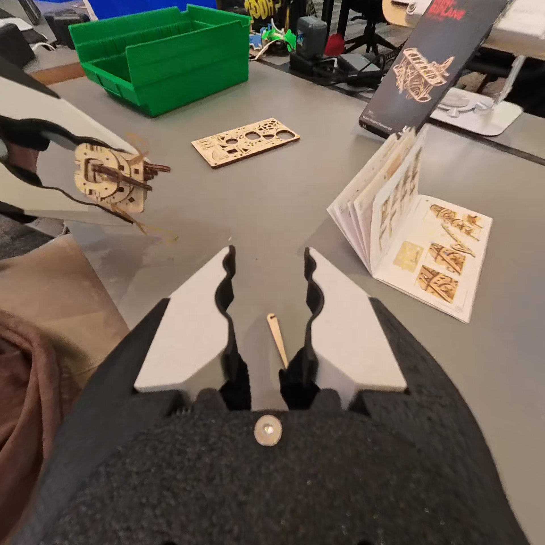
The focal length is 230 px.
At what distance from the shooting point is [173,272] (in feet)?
0.814

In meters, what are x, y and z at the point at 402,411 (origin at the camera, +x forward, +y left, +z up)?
(0.056, -0.032, -0.034)

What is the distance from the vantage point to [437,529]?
0.037 m

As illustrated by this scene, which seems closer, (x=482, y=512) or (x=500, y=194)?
(x=482, y=512)

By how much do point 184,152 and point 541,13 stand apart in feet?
1.682

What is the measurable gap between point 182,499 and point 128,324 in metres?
0.212

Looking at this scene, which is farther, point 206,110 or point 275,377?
point 206,110

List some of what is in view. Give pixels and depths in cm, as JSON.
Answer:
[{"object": "green bin", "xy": [165, 59], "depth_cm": 39.8}, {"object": "stick", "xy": [277, 336], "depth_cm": 20.4}, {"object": "punched sheet", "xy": [244, 141], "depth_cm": 38.9}]

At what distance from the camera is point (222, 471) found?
44 mm

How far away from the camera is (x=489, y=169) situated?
1.142ft

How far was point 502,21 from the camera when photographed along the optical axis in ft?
1.004

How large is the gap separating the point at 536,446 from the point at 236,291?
258 millimetres

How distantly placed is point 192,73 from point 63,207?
0.441 meters

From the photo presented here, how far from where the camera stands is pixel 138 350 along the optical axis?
72 mm

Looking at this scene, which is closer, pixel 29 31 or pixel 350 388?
pixel 350 388

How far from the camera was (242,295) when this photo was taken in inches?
9.10

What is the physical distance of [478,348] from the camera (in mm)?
201

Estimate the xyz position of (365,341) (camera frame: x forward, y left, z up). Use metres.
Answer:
(0.074, -0.030, -0.022)
